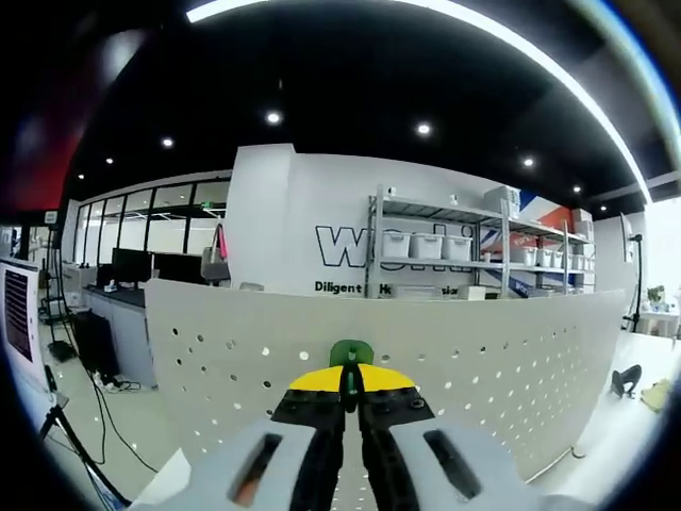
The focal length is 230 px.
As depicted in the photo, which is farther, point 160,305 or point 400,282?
point 400,282

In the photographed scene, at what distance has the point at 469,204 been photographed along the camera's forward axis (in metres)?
2.710

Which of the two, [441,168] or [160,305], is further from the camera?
[441,168]

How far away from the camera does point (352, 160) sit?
2.653m

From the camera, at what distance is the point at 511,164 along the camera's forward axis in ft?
8.696

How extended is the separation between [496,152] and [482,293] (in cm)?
211.6

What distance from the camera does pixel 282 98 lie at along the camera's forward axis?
2.091 m

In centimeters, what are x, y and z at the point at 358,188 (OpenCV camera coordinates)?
(14.0, -86.9, 263.2)

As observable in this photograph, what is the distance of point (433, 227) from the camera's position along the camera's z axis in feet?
8.725

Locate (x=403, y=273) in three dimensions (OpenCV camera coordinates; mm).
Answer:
(668, 143, 2569)

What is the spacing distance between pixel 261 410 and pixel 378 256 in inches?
72.85

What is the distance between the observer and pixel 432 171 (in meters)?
2.709

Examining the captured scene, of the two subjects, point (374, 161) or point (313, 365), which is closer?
point (313, 365)

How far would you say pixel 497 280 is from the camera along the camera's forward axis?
261.1cm

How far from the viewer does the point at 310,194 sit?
8.487ft

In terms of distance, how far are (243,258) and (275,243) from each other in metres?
0.398

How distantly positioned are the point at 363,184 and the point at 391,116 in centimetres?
97.3

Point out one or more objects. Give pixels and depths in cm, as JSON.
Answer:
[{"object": "green hook", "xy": [350, 355], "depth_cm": 12.1}]
